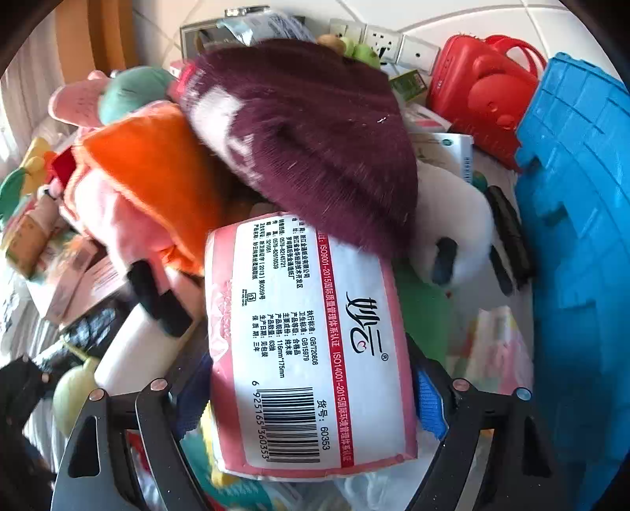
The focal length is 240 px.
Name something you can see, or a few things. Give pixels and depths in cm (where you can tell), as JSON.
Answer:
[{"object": "blue crate", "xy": [583, 275]}, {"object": "maroon knitted hat", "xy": [307, 149], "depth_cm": 7.6}, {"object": "red case", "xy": [480, 87]}]

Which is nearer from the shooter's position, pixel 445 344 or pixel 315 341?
pixel 315 341

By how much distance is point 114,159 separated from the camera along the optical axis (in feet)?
0.267

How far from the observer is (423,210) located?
0.345ft

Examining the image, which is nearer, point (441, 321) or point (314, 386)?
point (314, 386)

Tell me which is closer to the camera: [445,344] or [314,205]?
[314,205]

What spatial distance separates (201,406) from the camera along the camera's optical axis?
0.237ft

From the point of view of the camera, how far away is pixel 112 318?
13.1cm

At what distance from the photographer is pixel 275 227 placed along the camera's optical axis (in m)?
0.099

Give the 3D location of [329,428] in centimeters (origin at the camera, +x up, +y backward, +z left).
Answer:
(-5.2, -6.7, -0.6)

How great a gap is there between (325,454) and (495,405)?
0.191 feet

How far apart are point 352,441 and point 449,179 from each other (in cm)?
12.9

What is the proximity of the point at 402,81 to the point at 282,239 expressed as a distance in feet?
1.414

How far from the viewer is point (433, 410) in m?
0.061

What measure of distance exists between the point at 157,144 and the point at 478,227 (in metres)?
0.169

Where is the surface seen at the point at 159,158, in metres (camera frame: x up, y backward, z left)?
(0.055, -0.096, 0.076)

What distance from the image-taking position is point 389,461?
0.197 ft

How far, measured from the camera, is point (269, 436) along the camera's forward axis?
67 millimetres
